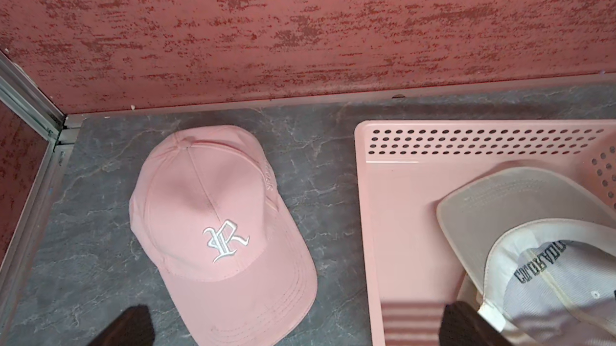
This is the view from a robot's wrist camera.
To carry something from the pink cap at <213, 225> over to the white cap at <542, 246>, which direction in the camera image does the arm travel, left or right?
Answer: right
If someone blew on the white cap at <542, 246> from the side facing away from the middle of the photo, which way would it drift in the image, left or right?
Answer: left
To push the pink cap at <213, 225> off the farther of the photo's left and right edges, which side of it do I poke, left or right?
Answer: left
